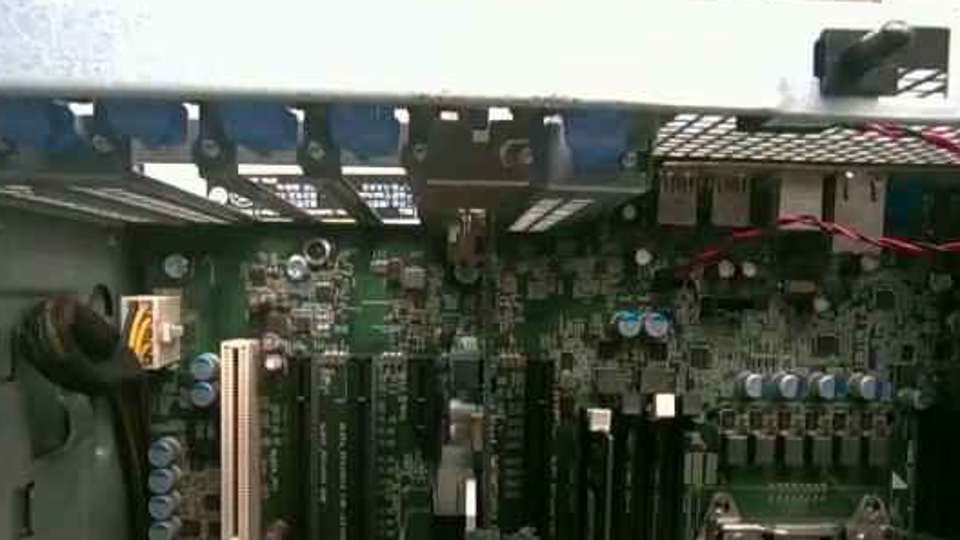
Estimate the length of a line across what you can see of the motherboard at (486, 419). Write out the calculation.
Actual size ≈ 27.2 cm
Edge pixels: (152, 410), (915, 432)
Apparent size = √((915 − 152)² + (432 − 410)²) = 763 px
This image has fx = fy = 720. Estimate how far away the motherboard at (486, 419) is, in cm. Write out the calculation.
Depth = focal length × actual size / apparent size = 720 × 27.2 / 763 = 25.7 cm
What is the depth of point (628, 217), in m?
0.24
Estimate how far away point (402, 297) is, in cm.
25.0
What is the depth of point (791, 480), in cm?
25.7
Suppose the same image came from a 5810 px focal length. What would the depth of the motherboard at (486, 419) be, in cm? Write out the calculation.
Depth = focal length × actual size / apparent size = 5810 × 27.2 / 763 = 207.1 cm
